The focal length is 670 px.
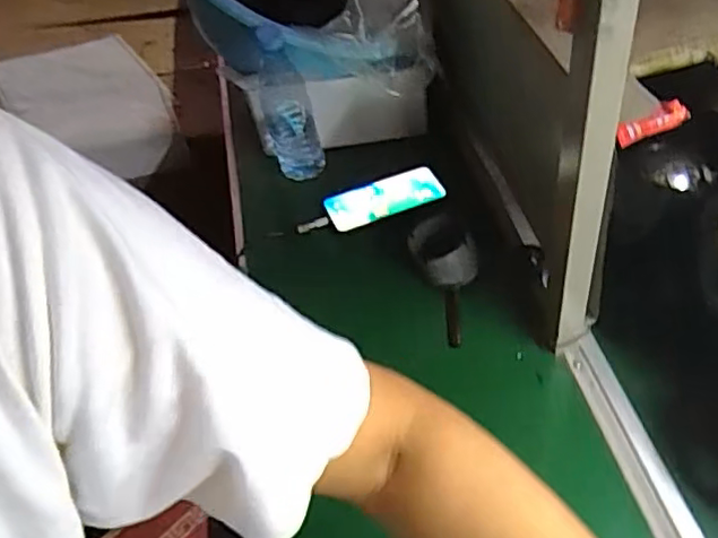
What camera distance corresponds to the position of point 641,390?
0.666m

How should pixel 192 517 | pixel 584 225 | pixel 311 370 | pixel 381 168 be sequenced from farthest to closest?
pixel 381 168 → pixel 192 517 → pixel 584 225 → pixel 311 370

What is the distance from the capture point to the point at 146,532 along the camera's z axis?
2.323 feet

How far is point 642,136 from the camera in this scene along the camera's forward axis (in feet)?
1.686

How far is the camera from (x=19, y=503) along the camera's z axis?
243 millimetres

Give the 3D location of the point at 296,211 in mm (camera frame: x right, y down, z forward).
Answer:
(-84, -85, 1005)

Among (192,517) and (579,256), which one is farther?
(192,517)

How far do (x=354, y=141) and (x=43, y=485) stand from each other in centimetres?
85.4

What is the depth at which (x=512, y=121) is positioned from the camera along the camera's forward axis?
1019 mm

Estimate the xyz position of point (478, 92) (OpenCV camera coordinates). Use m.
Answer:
(0.192, -0.284, 1.039)

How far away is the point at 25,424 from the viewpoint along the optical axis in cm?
23.3

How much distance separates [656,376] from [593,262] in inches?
5.65

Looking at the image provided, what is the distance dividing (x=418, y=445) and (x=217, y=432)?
13.1 cm

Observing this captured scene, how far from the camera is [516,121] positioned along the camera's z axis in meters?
1.013

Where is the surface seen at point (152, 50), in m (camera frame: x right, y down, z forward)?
(-0.453, -0.498, 1.606)

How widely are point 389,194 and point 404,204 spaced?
0.028 metres

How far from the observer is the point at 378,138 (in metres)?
1.038

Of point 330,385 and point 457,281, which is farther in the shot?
point 457,281

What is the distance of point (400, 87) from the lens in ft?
2.996

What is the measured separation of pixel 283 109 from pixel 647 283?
1.744ft

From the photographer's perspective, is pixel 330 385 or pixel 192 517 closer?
pixel 330 385

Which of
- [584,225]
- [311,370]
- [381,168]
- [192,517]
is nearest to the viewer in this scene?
[311,370]

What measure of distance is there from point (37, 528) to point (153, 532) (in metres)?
0.494
